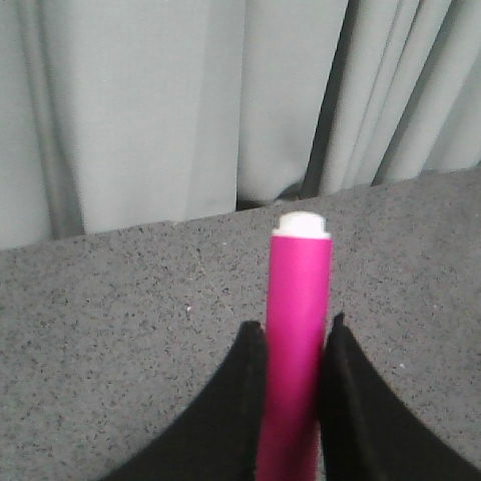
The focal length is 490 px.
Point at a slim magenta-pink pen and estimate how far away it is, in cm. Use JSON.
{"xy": [302, 243], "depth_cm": 10.4}
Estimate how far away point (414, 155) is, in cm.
51.9
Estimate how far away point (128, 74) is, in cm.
30.4
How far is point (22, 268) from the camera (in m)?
0.323
